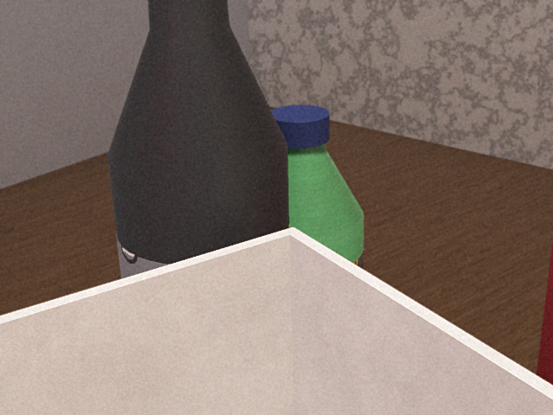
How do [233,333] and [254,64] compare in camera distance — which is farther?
[254,64]

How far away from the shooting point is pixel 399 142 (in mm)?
3535

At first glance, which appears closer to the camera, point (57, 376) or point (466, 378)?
point (466, 378)

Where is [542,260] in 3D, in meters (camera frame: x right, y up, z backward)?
(0.818, -0.164, -2.493)

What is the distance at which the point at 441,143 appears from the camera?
3.489 meters

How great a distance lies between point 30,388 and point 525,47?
10.161 ft

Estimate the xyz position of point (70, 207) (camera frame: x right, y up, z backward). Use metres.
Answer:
(-0.755, -0.002, -2.968)

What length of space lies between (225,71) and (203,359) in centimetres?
11.0

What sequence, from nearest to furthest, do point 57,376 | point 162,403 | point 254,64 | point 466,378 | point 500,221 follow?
point 466,378, point 57,376, point 162,403, point 500,221, point 254,64

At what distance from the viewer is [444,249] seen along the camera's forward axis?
8.467 feet

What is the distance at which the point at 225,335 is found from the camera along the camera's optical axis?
0.983 ft

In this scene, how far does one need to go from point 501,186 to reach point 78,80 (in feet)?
5.689

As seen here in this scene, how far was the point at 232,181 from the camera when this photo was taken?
0.313 meters

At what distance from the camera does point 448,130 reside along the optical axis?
11.306 ft

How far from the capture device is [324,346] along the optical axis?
0.299 meters

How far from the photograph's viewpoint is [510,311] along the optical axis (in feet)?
7.302

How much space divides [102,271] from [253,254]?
2278mm

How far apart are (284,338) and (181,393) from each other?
0.151 ft

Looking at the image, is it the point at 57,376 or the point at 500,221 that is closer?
the point at 57,376

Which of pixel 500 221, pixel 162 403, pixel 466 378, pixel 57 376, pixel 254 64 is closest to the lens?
pixel 466 378

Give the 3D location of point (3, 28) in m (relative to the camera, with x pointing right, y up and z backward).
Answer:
(-1.012, 0.664, -2.999)

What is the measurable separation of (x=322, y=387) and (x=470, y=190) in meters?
2.802

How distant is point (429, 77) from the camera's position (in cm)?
342.5
